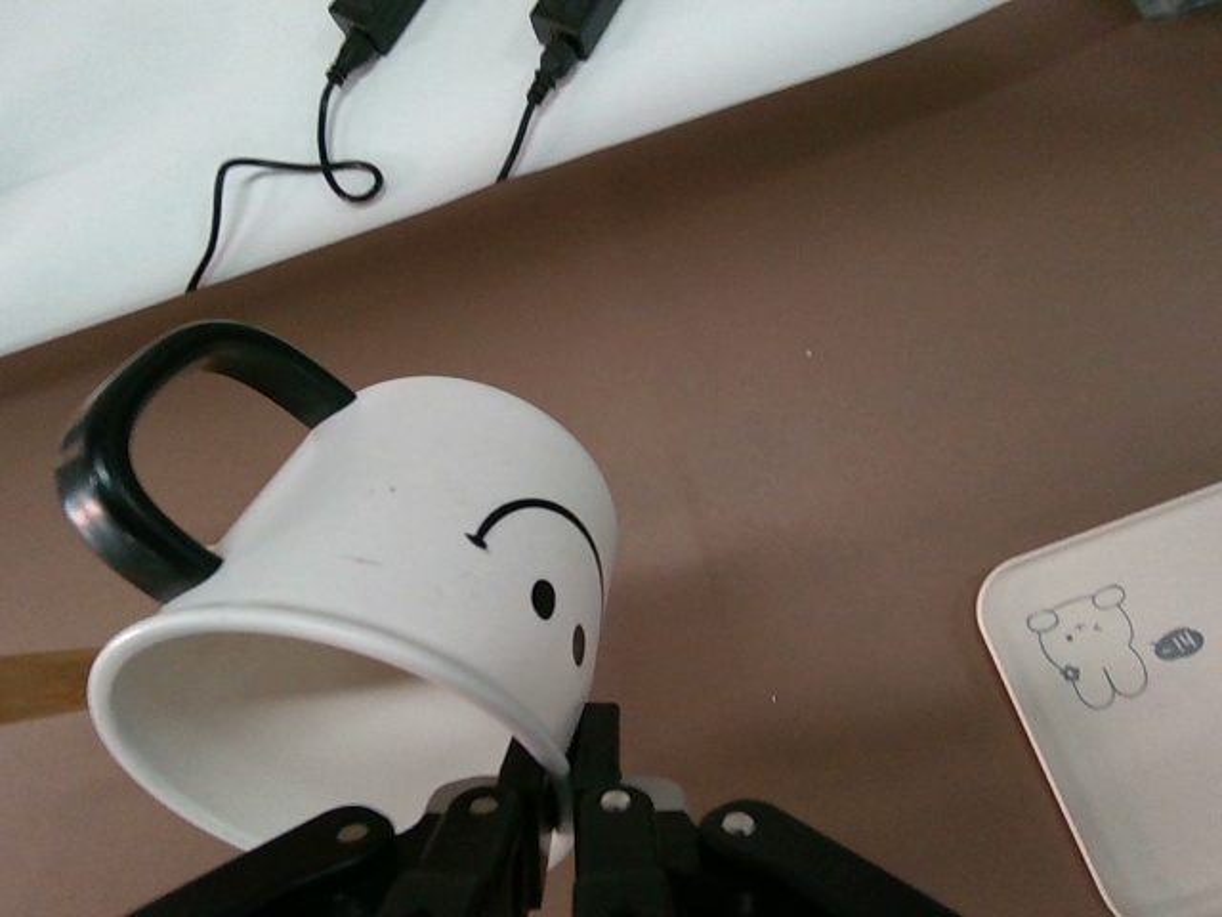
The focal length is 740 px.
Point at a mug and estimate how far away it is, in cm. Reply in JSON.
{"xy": [392, 619], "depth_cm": 11.8}
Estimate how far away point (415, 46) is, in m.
0.595
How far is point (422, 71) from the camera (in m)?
0.590
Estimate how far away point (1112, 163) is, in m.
0.487
